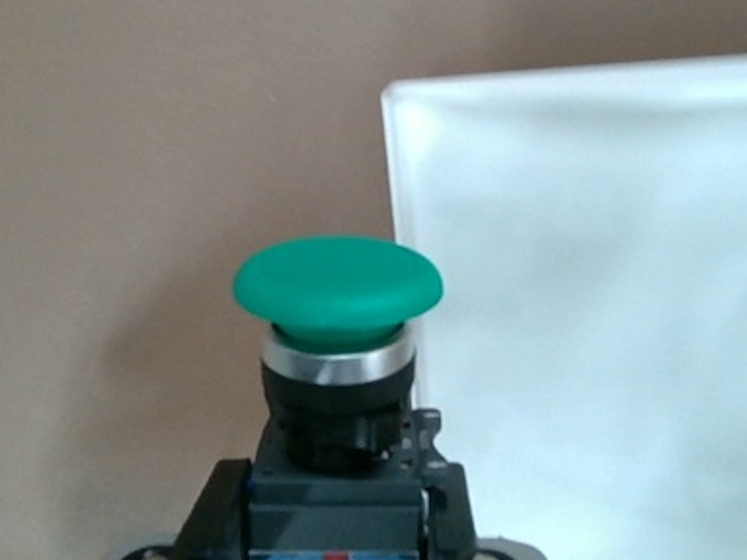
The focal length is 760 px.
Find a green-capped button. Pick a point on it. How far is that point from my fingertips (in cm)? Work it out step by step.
Where the fingertips would meet: pixel (343, 508), depth ≈ 16.4 cm
Green-capped button: pixel (338, 293), depth ≈ 13.5 cm
Ahead = object depth - fingertip depth = 13.5 - 16.4 = -2.9 cm
Right of the fingertips ≈ 0.1 cm
Down from the fingertips ≈ -4.9 cm
Distance = sqrt(ahead^2 + right^2 + down^2) = sqrt((-2.9)^2 + 0.1^2 + (-4.9)^2) = 5.7 cm
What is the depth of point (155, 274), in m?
0.387
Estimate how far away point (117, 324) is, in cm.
39.9
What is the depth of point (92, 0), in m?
0.337
